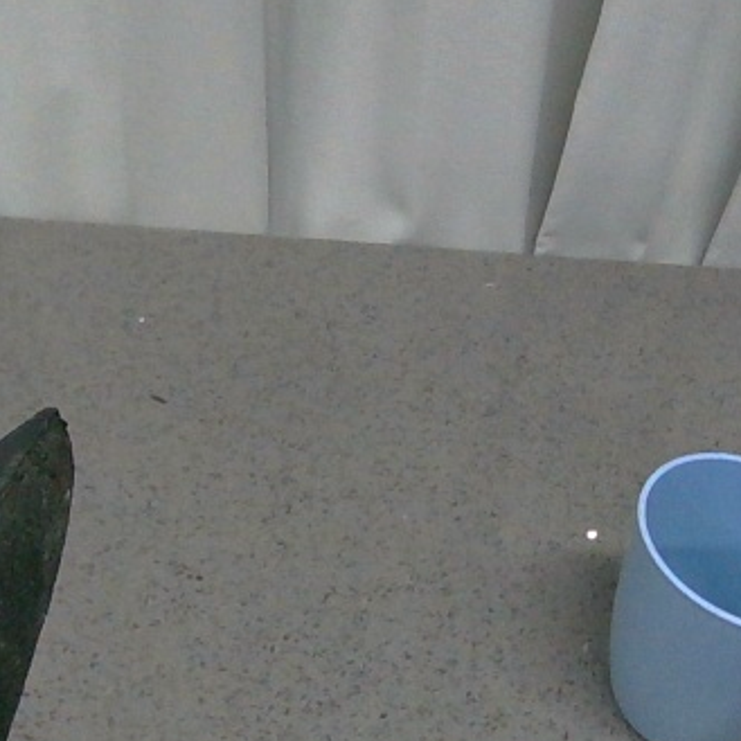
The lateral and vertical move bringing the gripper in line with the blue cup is eleven centimetres to the right and nineteen centimetres down.
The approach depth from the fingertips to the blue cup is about twelve centimetres.
